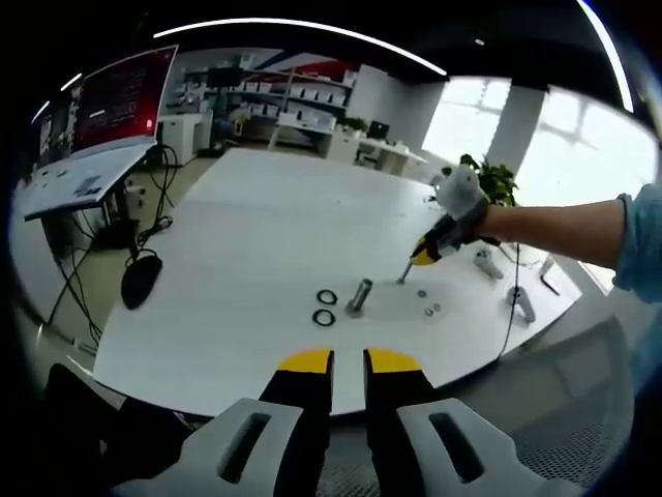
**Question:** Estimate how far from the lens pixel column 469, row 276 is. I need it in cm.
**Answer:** 56.1

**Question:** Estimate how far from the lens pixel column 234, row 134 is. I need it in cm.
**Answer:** 389.8

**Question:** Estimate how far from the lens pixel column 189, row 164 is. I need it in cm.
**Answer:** 288.9

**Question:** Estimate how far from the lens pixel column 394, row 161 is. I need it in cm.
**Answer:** 353.6

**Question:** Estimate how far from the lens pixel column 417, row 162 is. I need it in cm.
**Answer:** 319.4

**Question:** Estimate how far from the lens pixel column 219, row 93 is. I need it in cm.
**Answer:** 272.1

